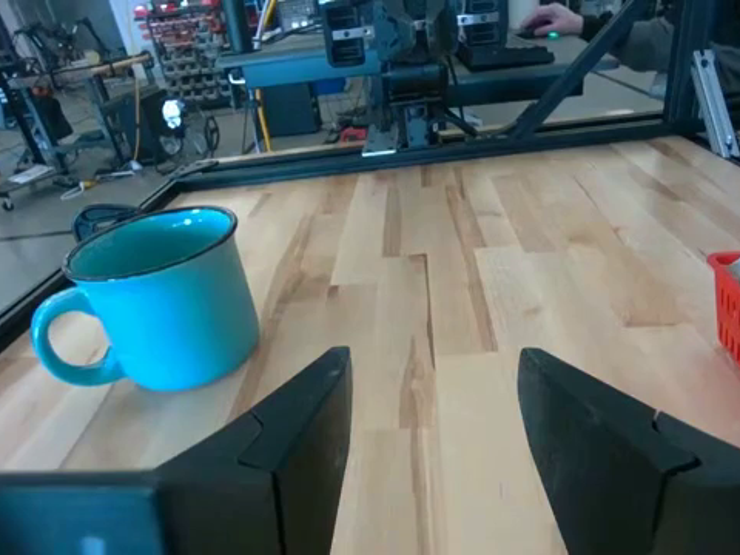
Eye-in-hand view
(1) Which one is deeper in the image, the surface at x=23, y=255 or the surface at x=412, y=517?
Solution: The surface at x=23, y=255
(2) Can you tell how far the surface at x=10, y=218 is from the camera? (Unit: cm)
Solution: 284.0 centimeters
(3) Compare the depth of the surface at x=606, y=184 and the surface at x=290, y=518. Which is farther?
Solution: The surface at x=606, y=184
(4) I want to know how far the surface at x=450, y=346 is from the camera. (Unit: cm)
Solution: 30.0 centimeters
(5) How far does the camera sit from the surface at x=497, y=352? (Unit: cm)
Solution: 29.0 centimeters
